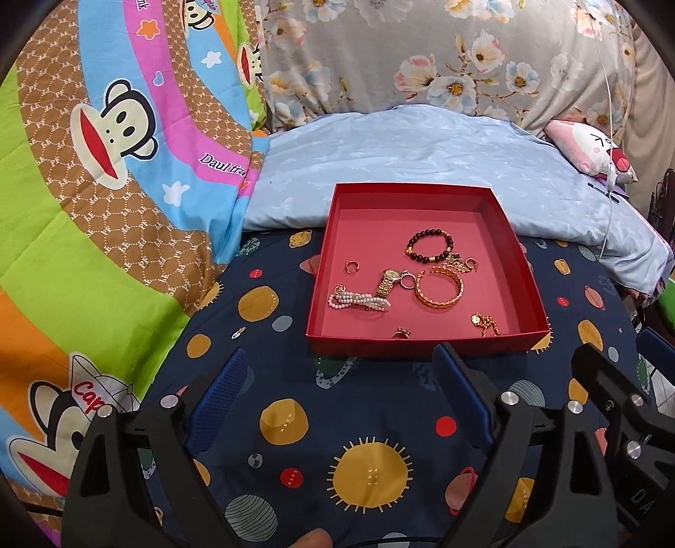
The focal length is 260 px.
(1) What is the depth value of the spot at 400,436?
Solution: 18.7 centimetres
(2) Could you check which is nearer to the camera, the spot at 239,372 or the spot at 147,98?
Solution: the spot at 239,372
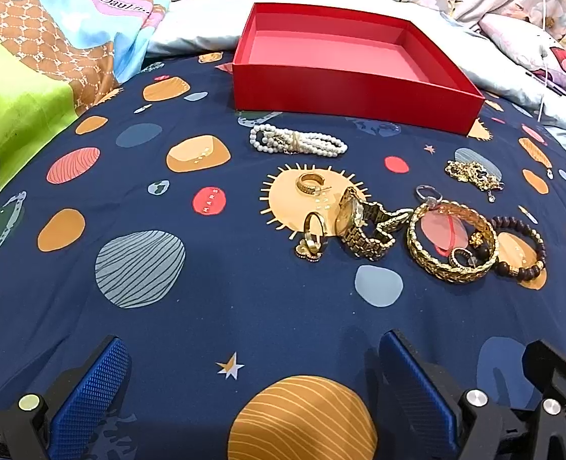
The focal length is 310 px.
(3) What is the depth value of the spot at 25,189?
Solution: 18.5 centimetres
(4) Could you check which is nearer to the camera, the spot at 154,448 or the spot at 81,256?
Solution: the spot at 154,448
